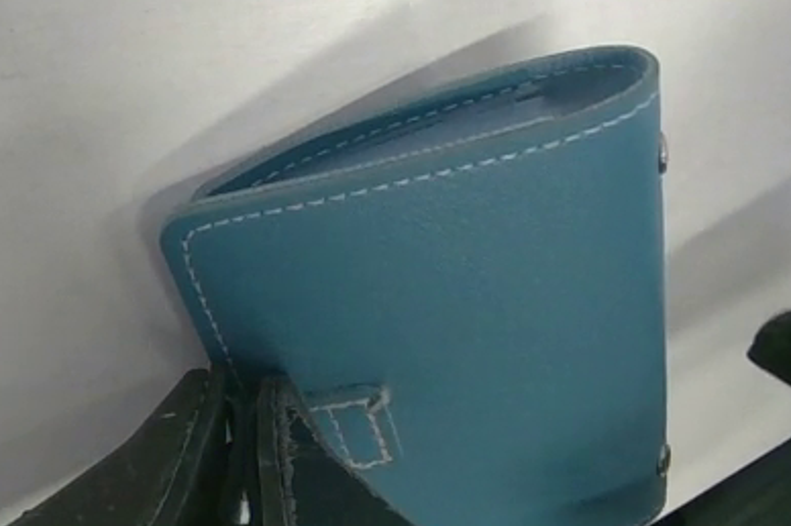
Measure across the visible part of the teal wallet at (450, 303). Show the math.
True span ~ 7.9 cm
Edges: (187, 309), (662, 300)
Span in pixels = sqrt((662 - 187)**2 + (309 - 300)**2) = 475 px
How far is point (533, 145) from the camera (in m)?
0.124
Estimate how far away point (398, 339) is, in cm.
14.1
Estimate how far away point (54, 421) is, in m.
0.143
